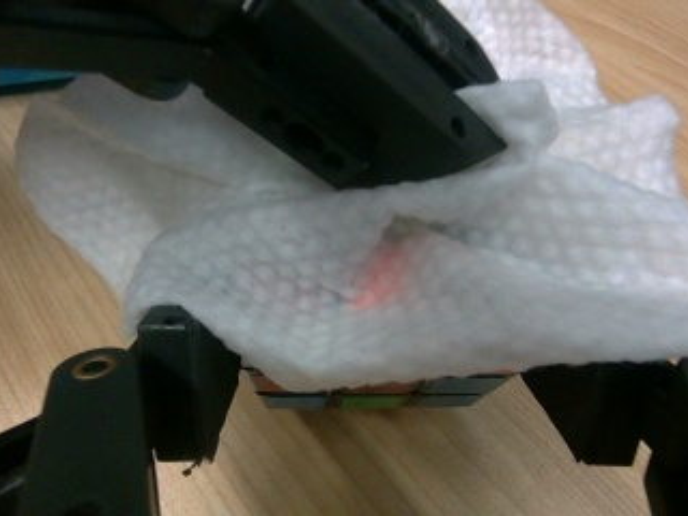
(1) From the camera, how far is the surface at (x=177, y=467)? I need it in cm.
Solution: Approx. 13.4 cm
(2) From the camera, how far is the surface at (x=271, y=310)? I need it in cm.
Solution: Approx. 6.8 cm
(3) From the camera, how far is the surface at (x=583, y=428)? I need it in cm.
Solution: Approx. 7.3 cm
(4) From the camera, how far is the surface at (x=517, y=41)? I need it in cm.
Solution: Approx. 9.5 cm
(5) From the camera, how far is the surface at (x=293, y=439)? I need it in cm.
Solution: Approx. 14.1 cm
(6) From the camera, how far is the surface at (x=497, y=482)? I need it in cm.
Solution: Approx. 13.9 cm
